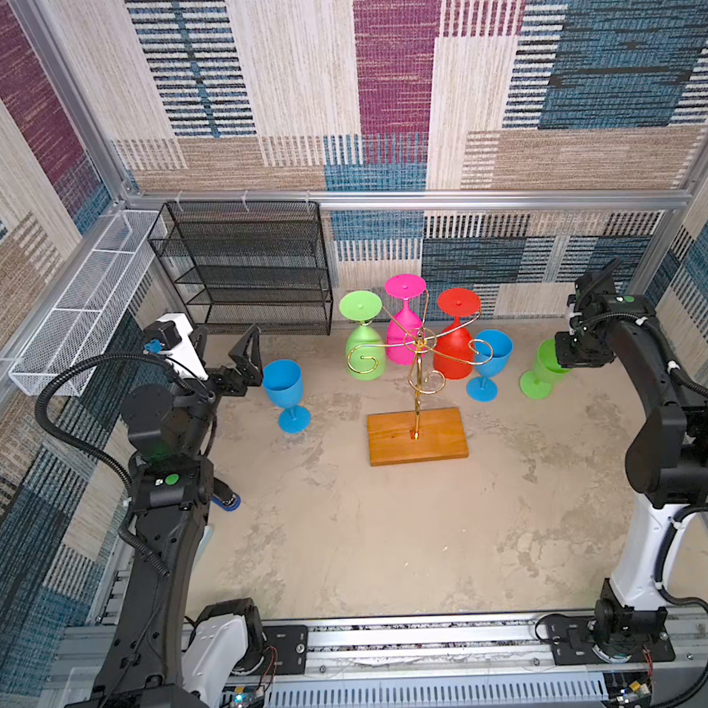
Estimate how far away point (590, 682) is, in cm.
71.8
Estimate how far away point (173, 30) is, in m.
0.729
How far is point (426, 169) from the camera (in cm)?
92.6
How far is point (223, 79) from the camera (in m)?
0.784
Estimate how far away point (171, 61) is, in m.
0.761
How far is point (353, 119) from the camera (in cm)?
84.4
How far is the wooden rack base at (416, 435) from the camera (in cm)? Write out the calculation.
Physical size ~ 22.0 cm
Endpoints: (366, 440), (465, 430)
Size in pixels = sqrt((465 - 366)**2 + (440 - 430)**2) = 100 px
Focal length ~ 450 px
Depth = focal length * physical size / size in pixels = 450 * 22.0 / 100 = 99.0 cm
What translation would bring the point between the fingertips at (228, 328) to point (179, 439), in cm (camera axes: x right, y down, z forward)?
-1.0, 14.7, -13.6
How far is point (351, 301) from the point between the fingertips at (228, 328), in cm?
22.0
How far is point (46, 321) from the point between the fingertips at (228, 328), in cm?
29.3
